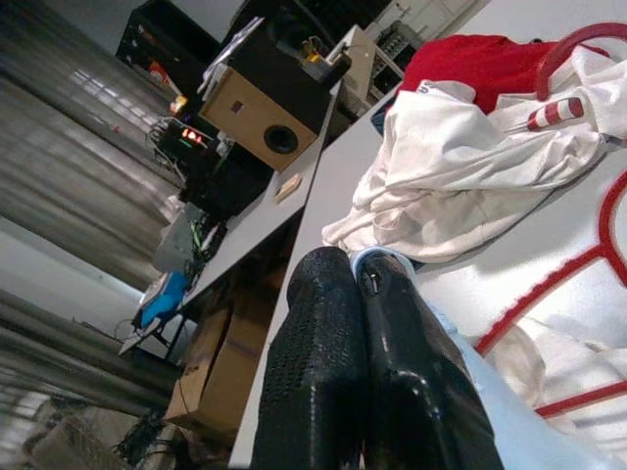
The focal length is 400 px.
In camera coordinates, the surface at 420,154 has a depth of 43 centimetres.
The range from the camera to the surface at 244,52 is 113 centimetres.
The distance between the lens and the surface at 574,213 is 37 centimetres.
The estimated depth of the surface at 213,117 from the camera is 122 centimetres.
The surface at 529,399 has a depth from the camera of 28 centimetres.
When the surface at 502,335 and the surface at 560,73 are compared by distance to the camera, the closer is the surface at 502,335.
